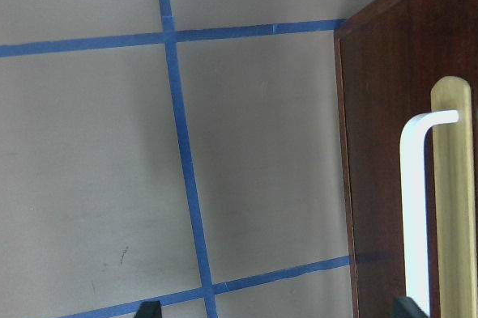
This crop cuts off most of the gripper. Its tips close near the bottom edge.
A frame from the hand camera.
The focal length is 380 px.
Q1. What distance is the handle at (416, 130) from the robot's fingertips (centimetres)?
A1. Close to 12.8 cm.

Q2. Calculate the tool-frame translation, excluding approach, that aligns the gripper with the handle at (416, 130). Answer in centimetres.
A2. Go 8.4 cm to the right and 7.5 cm up.

